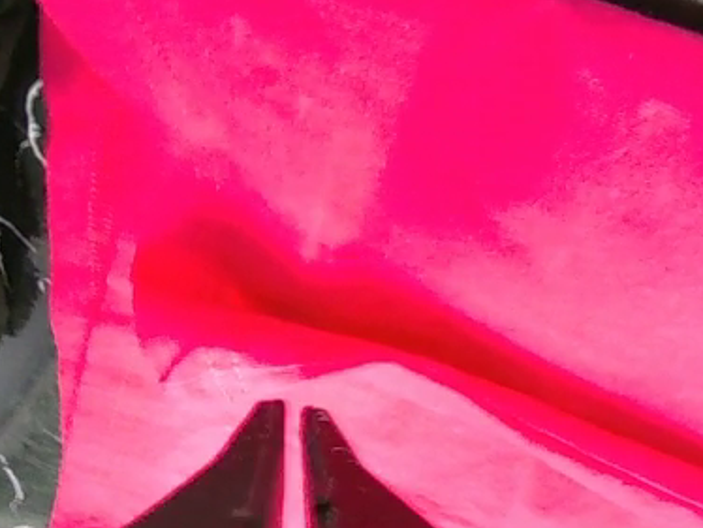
Estimate the extra distance from the camera to the surface at <98, 382> compared with the surface at <339, 485>. Answer in millimetres. Reply in plain English. It's 149 mm farther away.
how far away is the surface at <608, 40> from the camera in this shot
Answer in millimetres. Reply in plain English. 125 mm from the camera.
Estimate the distance from the camera to the surface at <44, 322>. Answer in millimetres. Reply in plain English. Looks like 238 mm.
Out of the surface at <373, 119> and the surface at <207, 201>, which one is the farther away? Reply in plain English. The surface at <207, 201> sits farther back.
Tell me the distance from the viewpoint to the surface at <435, 513>. Answer in millimetres. Reply in plain English. I'd estimate 253 mm.
